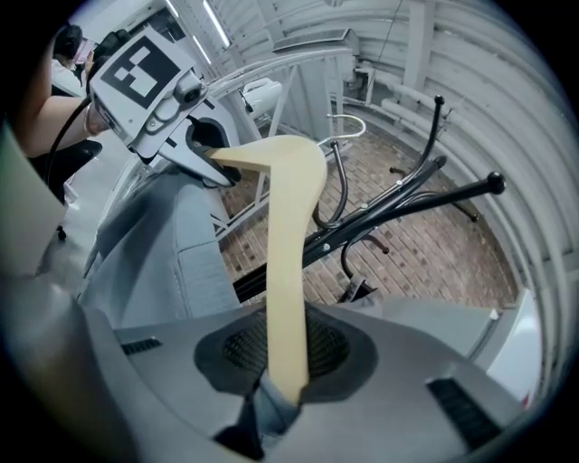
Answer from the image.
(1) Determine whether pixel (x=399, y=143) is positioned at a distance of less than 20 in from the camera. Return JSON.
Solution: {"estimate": false}
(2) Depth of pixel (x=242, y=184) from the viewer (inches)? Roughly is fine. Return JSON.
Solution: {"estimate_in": 40}
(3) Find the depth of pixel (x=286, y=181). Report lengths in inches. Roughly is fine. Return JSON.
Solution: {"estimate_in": 4}
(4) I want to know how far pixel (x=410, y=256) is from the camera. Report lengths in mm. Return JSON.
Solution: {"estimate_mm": 590}
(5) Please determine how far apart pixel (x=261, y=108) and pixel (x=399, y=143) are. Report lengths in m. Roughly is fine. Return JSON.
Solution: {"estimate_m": 1.09}
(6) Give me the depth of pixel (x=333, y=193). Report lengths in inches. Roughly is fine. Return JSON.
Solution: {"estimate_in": 32}
